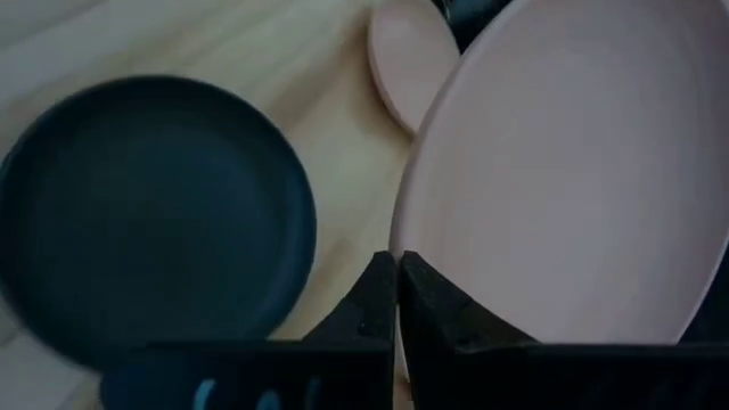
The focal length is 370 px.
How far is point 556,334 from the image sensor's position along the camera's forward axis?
0.545 ft

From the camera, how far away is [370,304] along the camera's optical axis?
72 millimetres

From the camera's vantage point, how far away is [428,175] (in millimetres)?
117

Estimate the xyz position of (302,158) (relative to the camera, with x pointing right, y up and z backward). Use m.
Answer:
(-0.059, 0.046, -0.341)

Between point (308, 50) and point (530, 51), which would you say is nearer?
point (530, 51)

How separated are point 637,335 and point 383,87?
1.089 feet

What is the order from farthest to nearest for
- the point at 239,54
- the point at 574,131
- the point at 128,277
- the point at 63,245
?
the point at 239,54, the point at 128,277, the point at 63,245, the point at 574,131

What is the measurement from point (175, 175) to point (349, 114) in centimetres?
19.2

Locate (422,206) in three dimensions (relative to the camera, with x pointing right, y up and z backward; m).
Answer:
(0.018, 0.001, -0.118)

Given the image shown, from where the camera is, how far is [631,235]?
0.591 feet

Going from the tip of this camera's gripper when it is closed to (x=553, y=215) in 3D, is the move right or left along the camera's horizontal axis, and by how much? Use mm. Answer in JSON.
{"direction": "right", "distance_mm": 70}

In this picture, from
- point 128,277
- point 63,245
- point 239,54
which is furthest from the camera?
point 239,54

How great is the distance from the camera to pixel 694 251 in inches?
7.26

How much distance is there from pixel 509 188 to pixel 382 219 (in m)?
0.272

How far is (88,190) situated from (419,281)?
0.742 ft

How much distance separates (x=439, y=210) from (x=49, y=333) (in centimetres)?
22.2

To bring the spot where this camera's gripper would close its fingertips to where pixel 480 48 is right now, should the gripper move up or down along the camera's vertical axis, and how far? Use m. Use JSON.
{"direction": "up", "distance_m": 0.069}

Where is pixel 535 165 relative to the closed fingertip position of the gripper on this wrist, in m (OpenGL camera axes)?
(0.058, 0.036, -0.038)

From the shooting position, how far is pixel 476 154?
13.1cm

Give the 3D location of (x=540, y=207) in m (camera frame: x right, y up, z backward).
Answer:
(0.073, 0.000, -0.154)

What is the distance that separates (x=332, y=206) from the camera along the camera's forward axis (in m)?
0.361

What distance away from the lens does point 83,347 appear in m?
0.209

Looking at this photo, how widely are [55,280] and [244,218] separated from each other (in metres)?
0.121

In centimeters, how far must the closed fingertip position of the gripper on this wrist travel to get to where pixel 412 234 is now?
1.3

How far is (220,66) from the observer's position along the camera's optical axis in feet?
0.956

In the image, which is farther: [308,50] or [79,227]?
[308,50]

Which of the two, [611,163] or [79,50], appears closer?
[611,163]
